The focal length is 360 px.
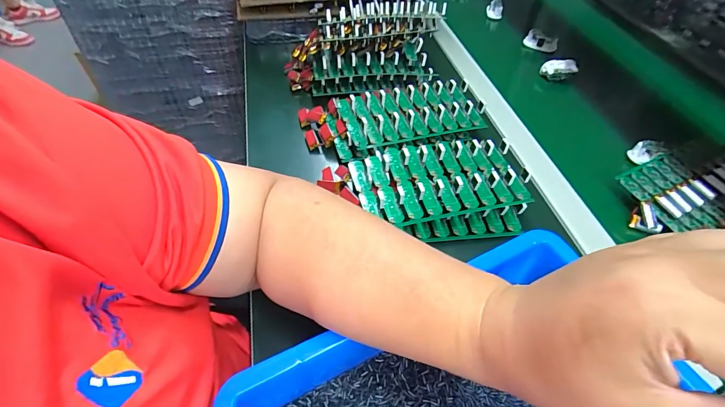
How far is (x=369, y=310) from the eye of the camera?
0.692 feet

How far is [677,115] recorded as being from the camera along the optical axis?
2.247 ft

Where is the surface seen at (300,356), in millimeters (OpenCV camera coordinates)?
(-42, 103, 242)

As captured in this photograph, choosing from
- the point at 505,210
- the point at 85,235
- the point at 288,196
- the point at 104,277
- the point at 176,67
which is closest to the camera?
the point at 85,235

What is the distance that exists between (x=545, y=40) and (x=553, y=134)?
0.17m

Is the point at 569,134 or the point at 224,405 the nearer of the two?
the point at 224,405

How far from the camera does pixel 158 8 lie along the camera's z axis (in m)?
0.95

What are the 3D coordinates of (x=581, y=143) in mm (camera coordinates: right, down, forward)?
(418, -115, 684)

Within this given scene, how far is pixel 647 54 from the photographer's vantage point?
2.493 feet

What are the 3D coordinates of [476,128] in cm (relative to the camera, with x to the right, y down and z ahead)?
(15.3, -10.1, 48.1)

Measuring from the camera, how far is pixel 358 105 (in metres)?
0.49

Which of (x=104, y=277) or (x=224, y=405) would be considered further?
(x=224, y=405)

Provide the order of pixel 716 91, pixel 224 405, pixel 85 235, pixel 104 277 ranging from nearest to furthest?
pixel 85 235 → pixel 104 277 → pixel 224 405 → pixel 716 91

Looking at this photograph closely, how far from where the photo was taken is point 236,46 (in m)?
1.07

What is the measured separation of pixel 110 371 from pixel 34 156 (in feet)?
0.34

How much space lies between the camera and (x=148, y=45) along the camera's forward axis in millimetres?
1006

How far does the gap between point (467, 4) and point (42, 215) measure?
93.2 cm

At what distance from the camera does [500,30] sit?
749 millimetres

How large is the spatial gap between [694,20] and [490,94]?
431 mm

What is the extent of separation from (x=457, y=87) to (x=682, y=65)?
0.52 m

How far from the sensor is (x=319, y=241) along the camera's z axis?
0.801ft

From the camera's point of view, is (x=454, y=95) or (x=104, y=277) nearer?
(x=104, y=277)

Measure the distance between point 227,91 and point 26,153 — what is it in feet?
3.60
